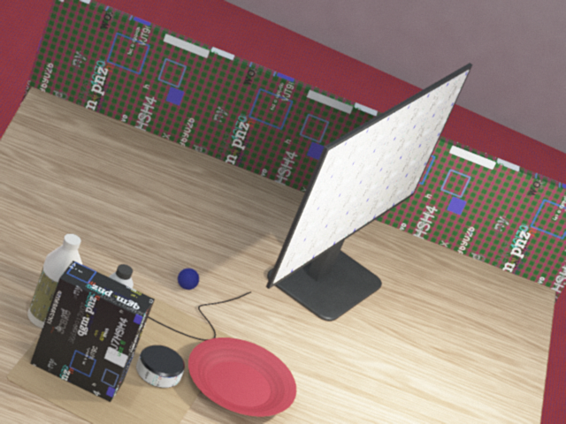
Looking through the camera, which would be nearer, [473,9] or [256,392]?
[256,392]

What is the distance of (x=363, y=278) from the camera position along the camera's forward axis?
165.25 inches

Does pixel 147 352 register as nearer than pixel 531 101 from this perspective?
Yes

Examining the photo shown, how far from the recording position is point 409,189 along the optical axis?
13.988 feet

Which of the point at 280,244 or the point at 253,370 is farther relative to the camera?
the point at 280,244

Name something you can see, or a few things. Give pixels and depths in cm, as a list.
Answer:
- plate (242, 376): 383.2 cm

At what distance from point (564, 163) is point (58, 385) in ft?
10.882

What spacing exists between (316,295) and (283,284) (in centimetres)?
6.9

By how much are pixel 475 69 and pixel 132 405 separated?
10.554 ft

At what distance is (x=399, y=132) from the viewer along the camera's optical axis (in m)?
3.986

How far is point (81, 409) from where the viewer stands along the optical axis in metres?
3.623

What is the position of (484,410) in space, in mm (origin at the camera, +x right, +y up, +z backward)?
(391, -385, -4000)

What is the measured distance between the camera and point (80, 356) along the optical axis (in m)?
3.631

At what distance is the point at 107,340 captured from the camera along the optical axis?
3595 mm

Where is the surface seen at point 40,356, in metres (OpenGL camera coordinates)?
(-0.431, -0.257, -3.658)

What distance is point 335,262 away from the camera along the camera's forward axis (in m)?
4.210

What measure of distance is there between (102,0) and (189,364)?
2.939 metres

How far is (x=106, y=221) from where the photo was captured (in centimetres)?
408.5
